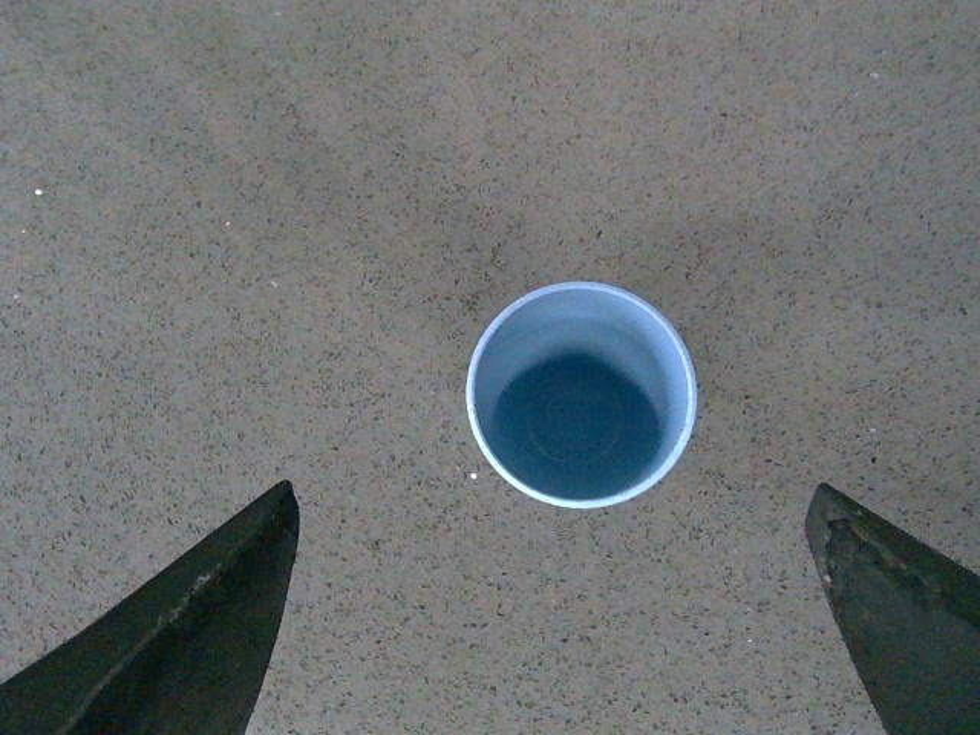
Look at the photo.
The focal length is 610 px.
lateral move to align with the light-blue cup @ [579, 382] = right by 37mm
jaw tips to the light-blue cup @ [579, 382] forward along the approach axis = 189mm
